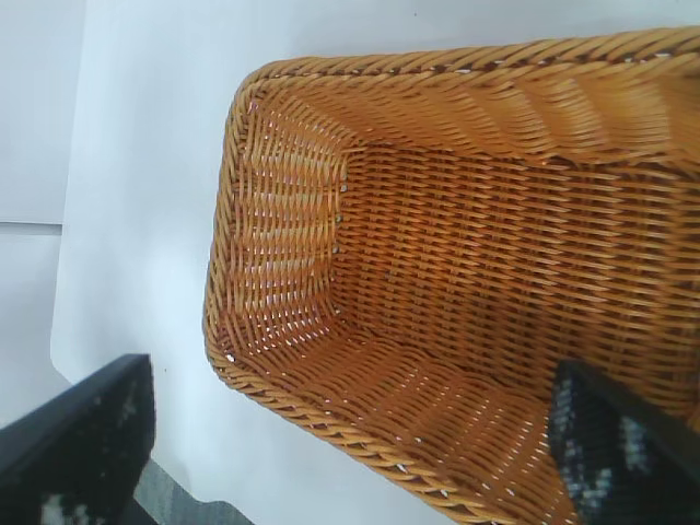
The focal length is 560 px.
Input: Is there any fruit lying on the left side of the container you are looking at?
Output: No, there isn't.
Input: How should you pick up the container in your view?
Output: Grip it firmly by its braided rim and lift it evenly so that it doesn't tip.
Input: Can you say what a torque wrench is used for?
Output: A torque wrench is used to tighten a bolt or nut to a specific torque.
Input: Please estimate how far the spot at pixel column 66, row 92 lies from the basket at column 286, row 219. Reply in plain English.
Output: A string stretched from the spot at pixel column 66, row 92 to the basket at column 286, row 219 would measure 17.1 inches.
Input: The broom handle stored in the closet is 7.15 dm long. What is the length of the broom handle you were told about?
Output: The broom handle is 7.15 dm long.
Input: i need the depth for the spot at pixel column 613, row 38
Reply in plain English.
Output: The distance from the camera to the spot at pixel column 613, row 38 comes out to 7.4 inches.
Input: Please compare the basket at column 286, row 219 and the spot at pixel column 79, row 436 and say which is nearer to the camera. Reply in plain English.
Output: Between the basket at column 286, row 219 and the spot at pixel column 79, row 436, the one that comes first in depth is the spot at pixel column 79, row 436.
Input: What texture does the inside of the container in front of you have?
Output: A woven, wicker-like texture.
